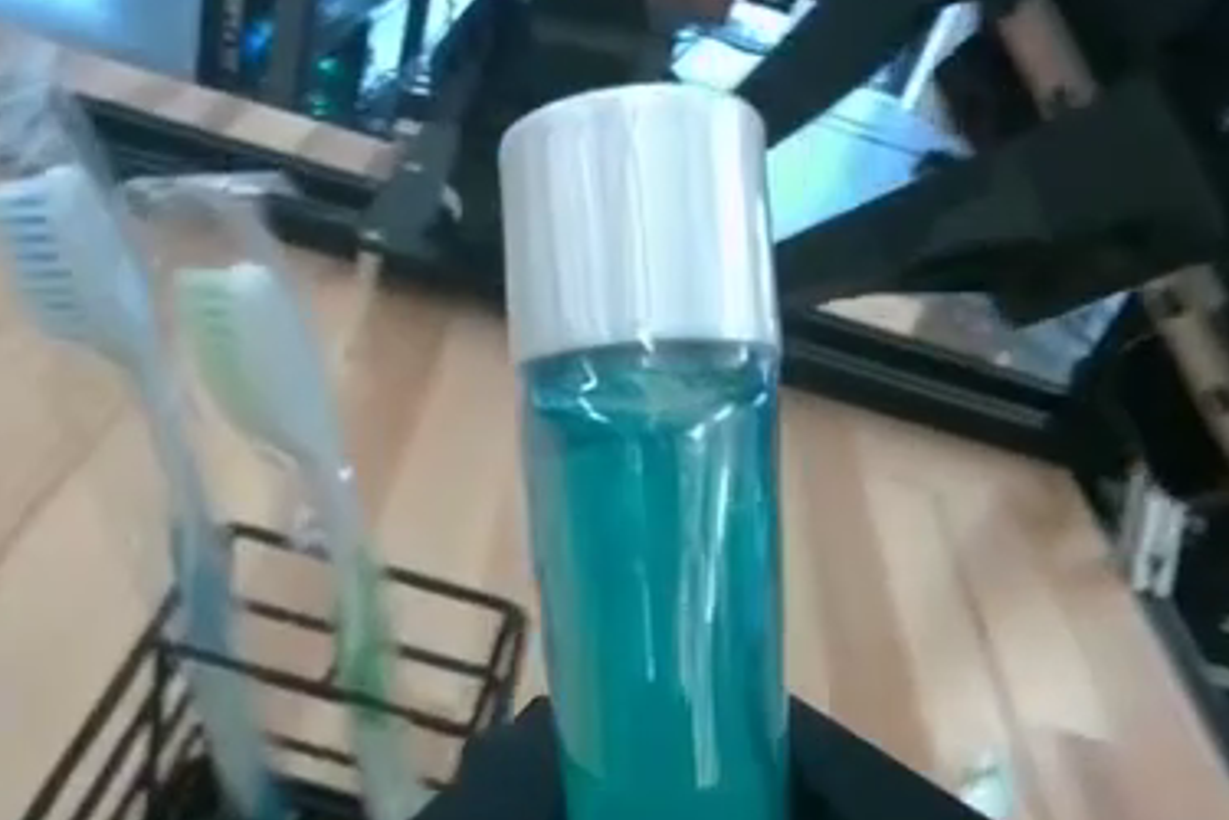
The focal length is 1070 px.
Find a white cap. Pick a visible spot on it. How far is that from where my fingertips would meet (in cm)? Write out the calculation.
Where the fingertips would meet: pixel (672, 737), depth ≈ 11.0 cm
White cap: pixel (637, 211), depth ≈ 8.2 cm
Ahead = object depth − fingertip depth = 8.2 − 11.0 = -2.8 cm
Right of the fingertips ≈ -0.5 cm
Down from the fingertips ≈ -4.5 cm
Straight-line distance = √(ahead² + right² + down²) = √((-2.8)² + (-0.5)² + (-4.5)²) = 5.3 cm
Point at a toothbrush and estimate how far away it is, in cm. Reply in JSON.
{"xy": [83, 290], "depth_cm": 16.0}
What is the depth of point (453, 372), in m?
0.51
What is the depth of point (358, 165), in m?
0.65
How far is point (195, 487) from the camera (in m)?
0.19
